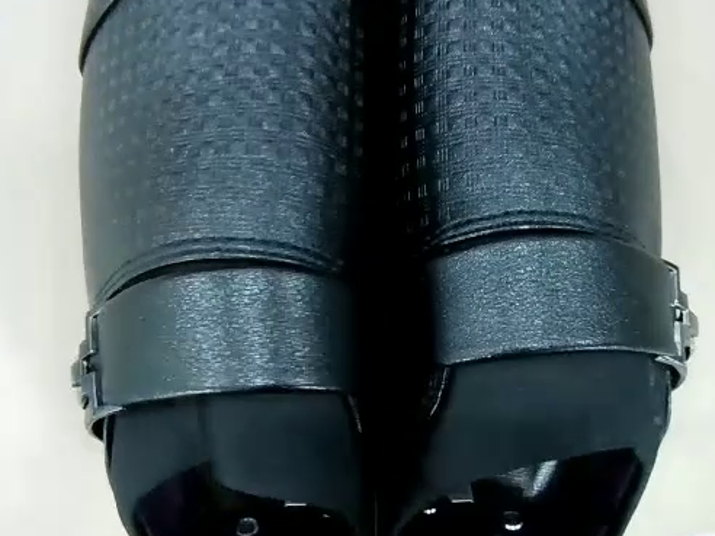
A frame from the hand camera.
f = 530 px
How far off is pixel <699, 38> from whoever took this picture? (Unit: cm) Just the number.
15.8
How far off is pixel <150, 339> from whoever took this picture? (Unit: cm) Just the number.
9.0
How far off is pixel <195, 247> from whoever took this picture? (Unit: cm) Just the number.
9.6
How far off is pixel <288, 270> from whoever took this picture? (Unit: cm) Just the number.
9.5
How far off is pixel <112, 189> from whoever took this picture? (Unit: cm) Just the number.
11.0
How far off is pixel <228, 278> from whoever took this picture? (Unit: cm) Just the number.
9.1
